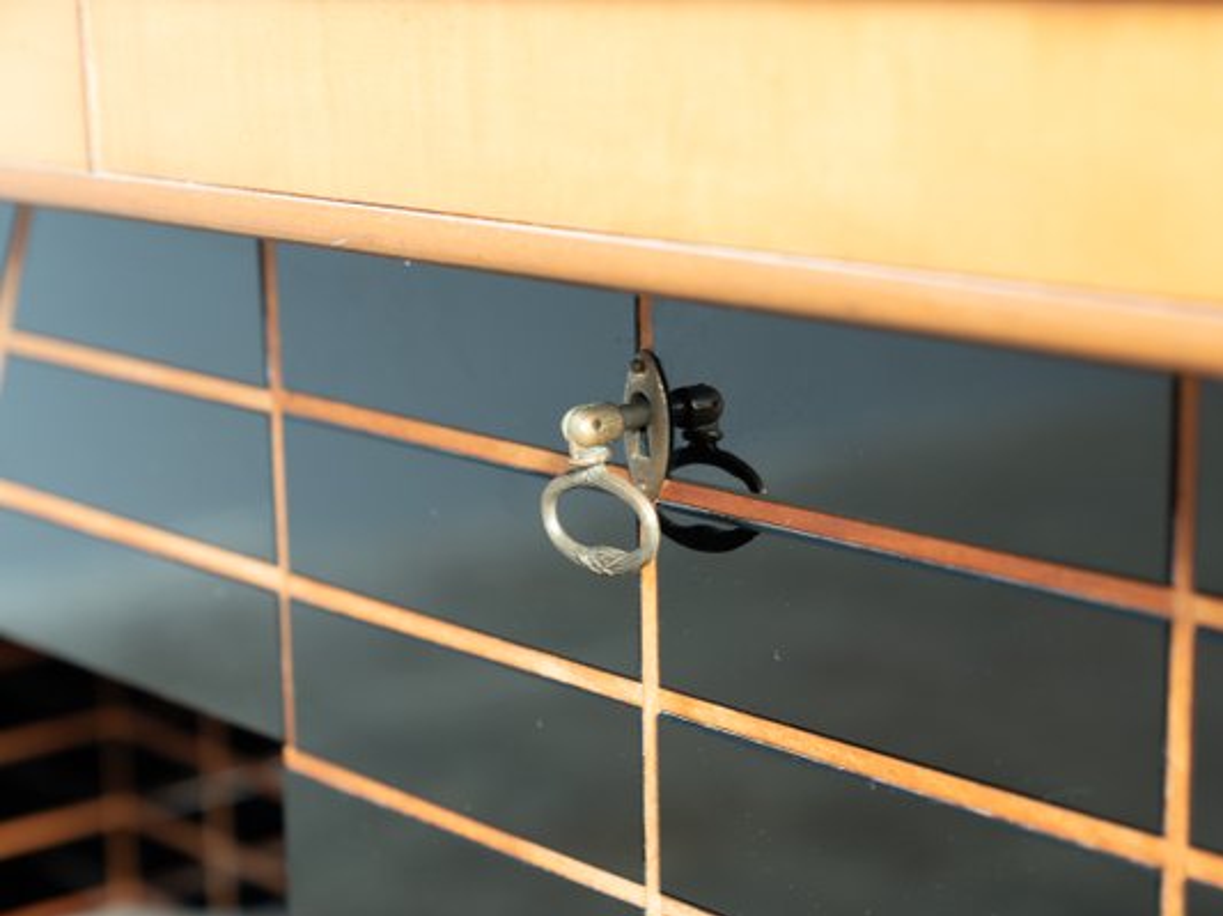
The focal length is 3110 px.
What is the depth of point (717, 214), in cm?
64.5
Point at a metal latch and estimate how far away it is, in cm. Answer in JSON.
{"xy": [645, 467], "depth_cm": 74.1}
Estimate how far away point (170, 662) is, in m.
0.889
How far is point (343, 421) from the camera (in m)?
0.822
